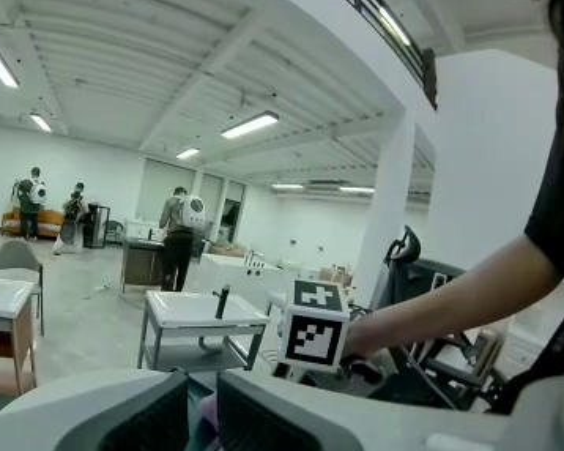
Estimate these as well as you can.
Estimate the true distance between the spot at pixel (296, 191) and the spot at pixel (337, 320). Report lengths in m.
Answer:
About 5.32m.
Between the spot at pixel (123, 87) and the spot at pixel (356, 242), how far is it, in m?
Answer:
About 5.18m.
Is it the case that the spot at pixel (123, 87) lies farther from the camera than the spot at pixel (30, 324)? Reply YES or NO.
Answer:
YES.
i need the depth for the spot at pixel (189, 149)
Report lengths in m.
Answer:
About 4.51m.
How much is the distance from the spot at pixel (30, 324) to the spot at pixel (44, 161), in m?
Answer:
About 4.82m.
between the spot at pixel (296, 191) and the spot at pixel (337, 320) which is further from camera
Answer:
The spot at pixel (296, 191).
